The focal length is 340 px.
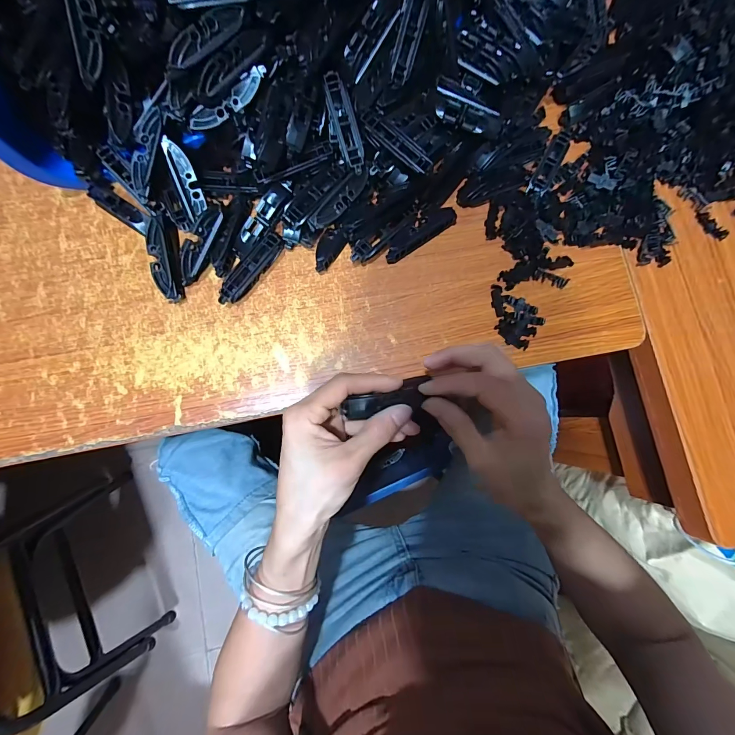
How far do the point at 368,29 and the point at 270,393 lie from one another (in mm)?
322

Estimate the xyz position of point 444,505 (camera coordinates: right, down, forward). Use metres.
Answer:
(0.104, 0.185, 0.461)

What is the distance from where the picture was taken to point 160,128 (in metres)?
0.294

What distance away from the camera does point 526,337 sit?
1.085 ft

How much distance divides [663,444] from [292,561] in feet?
1.232

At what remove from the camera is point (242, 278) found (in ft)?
1.046

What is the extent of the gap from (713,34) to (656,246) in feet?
0.712

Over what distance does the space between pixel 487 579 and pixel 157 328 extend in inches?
16.70

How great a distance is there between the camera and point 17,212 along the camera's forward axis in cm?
33.0

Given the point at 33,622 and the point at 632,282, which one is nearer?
the point at 632,282

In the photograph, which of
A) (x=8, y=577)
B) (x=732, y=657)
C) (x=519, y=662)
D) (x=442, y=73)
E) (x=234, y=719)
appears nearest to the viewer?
(x=234, y=719)

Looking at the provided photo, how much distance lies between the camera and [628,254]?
353 mm

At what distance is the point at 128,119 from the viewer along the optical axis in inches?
11.87

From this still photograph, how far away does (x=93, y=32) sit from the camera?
0.267 m

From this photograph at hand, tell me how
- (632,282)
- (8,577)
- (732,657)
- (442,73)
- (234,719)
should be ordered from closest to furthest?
(234,719), (442,73), (632,282), (8,577), (732,657)

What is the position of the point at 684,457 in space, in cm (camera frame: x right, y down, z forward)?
(30.8, 8.7, 33.3)

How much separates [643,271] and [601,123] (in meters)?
0.157

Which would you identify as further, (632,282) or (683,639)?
(632,282)

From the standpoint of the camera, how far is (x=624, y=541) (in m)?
0.516

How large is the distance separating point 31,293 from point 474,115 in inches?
17.23

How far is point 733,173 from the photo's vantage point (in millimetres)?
359

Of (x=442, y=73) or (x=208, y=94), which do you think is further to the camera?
(x=442, y=73)

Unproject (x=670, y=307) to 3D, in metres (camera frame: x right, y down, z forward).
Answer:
(0.309, -0.062, 0.351)
